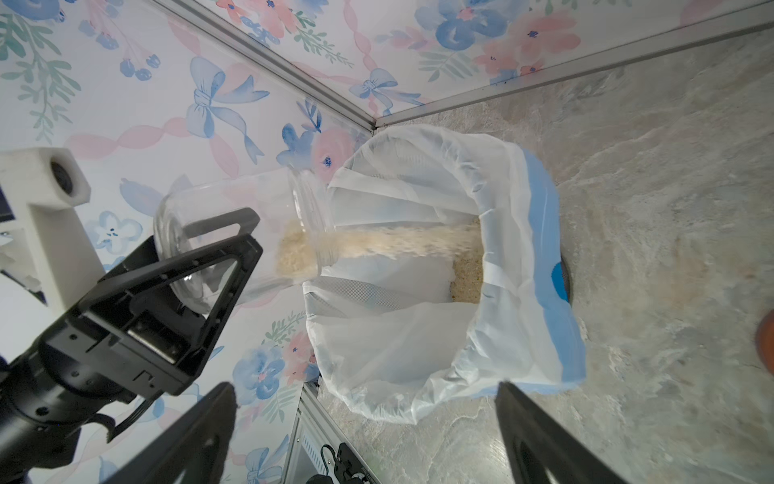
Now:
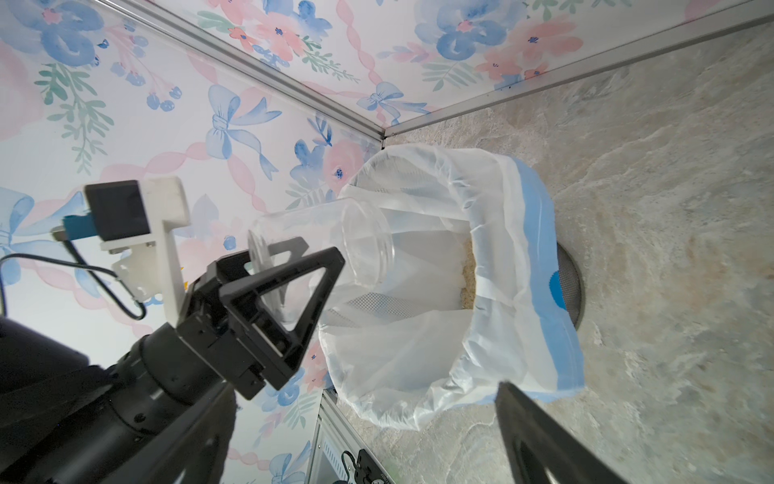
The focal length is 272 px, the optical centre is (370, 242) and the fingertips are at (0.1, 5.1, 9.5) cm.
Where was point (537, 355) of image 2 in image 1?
[542, 346]
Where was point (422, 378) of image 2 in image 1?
[414, 371]
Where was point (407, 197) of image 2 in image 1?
[403, 184]
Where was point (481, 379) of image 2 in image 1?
[487, 371]
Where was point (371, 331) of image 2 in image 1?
[361, 322]
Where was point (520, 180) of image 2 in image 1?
[526, 168]
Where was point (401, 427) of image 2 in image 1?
[395, 420]
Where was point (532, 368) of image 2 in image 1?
[538, 359]
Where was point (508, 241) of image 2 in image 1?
[515, 229]
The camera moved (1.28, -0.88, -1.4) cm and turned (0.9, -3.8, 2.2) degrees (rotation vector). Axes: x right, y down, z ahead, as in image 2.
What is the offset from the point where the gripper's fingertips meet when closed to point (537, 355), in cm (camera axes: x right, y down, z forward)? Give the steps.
Same point in image 1: (542, 346)
Lens distortion: small
With the camera's turn undone = (542, 346) rotated by (-0.9, 3.8, -2.2) degrees = (574, 349)
Parallax in x = 574 - 537 = 37 px
Pixels from centre = 574 - 370 = 204 px
Depth = (focal length × move right - pixels from centre × move ahead) / parallax = (272 × 1.28 - 204 × (-1.4)) / 37 = (348.16 - (-285.6)) / 37 = 633.76 / 37 = 17.1 cm
Right of the camera ≈ 10.6 cm
Down from the camera ≈ 6.7 cm
From the fingertips = (right, down, depth) - fingertips = (10.6, 6.7, 17.1) - (0.1, 5.1, 9.5) = (10.5, 1.6, 7.6) cm
Would the fingertips close on that exact spot? no
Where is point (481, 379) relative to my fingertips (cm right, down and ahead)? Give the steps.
Same point in image 1: (487, 371)
Lens distortion: small
With the camera's turn undone = (487, 371) rotated by (-0.9, 3.8, -2.2) degrees = (515, 375)
Parallax in x = 515 - 481 = 34 px
Pixels from centre = 515 - 370 = 145 px
Depth = (focal length × move right - pixels from centre × move ahead) / parallax = (272 × 1.28 - 145 × (-1.4)) / 34 = (348.16 - (-203)) / 34 = 551.16 / 34 = 16.2 cm
Right of the camera ≈ 6.6 cm
Down from the camera ≈ 7.7 cm
From the fingertips = (right, down, depth) - fingertips = (6.6, 7.7, 16.2) - (0.1, 5.1, 9.5) = (6.5, 2.6, 6.7) cm
Would the fingertips close on that exact spot? no
